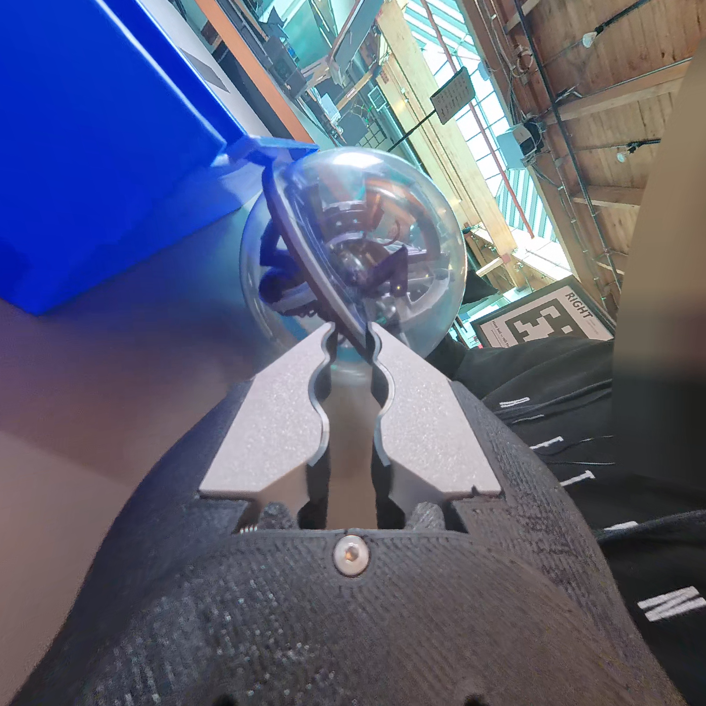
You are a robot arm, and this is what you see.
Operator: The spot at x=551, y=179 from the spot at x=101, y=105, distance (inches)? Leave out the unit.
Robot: 245.8
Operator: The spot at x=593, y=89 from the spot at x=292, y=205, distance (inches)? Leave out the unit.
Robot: 212.5
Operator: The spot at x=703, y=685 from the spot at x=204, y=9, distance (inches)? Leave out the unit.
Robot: 42.6
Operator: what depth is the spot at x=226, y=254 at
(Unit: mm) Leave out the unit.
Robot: 246
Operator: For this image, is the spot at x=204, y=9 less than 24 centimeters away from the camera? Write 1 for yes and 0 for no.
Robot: 0
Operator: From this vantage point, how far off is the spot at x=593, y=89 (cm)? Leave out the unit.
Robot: 352.0
